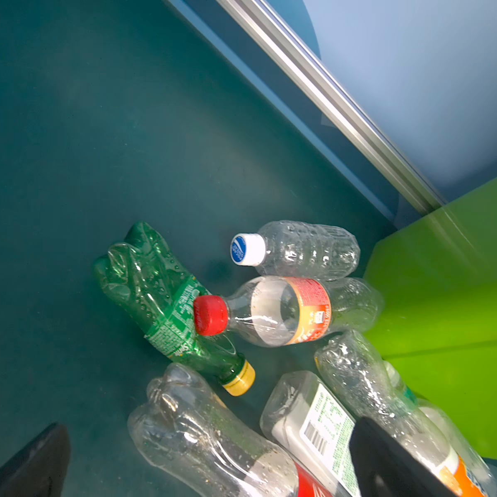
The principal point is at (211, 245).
(1) Along the camera's axes (x forward, y left, z up), how many cm is the crushed green bottle from the gripper's fingertips in x, in y, and in z? Make each value positive if it lies on that axis's positive side of the fingertips.
Solution: 10.4, 4.6, 4.4
